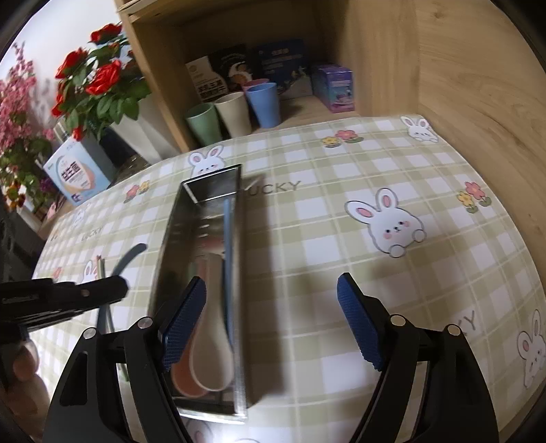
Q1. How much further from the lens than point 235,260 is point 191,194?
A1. 4.6in

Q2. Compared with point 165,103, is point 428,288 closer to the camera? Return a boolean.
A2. true

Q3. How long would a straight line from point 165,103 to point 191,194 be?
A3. 8.4in

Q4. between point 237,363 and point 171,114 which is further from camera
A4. point 171,114

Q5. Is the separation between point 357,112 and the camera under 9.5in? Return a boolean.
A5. false

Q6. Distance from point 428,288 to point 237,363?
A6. 7.2in

